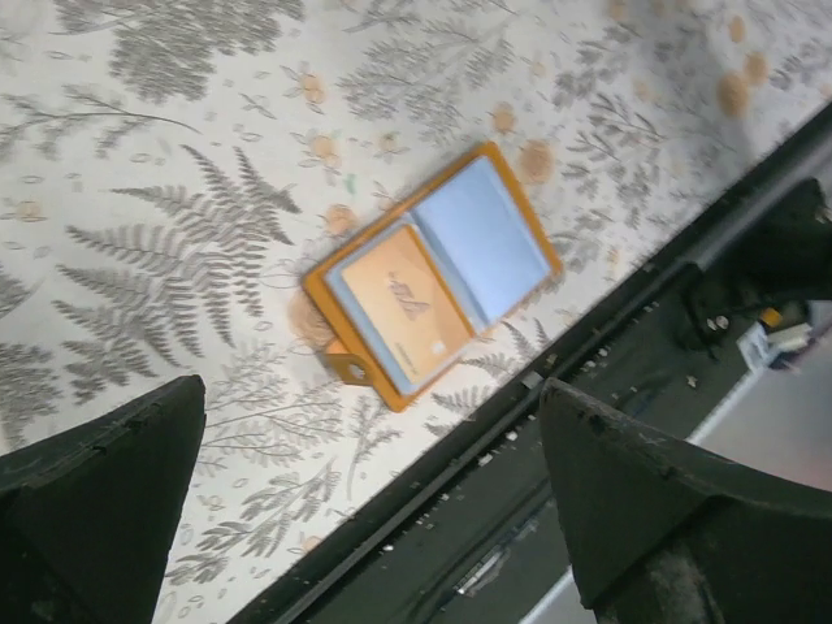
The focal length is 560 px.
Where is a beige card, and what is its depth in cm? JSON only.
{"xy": [390, 278], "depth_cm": 33.5}
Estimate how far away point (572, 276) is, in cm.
40.6
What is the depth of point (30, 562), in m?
0.075
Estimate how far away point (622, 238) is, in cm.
42.4
